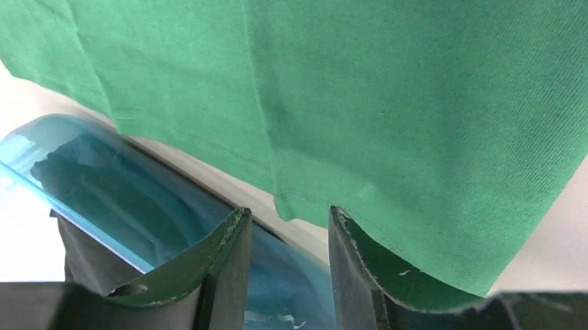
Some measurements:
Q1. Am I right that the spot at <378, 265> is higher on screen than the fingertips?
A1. No.

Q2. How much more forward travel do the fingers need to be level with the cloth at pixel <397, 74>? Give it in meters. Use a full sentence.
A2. The axial distance from the jaws to the cloth at pixel <397, 74> is 0.022 m.

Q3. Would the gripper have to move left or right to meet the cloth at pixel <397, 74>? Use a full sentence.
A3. For alignment with the cloth at pixel <397, 74>, the direction of travel is right.

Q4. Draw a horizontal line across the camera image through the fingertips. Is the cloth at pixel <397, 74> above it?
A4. Yes.

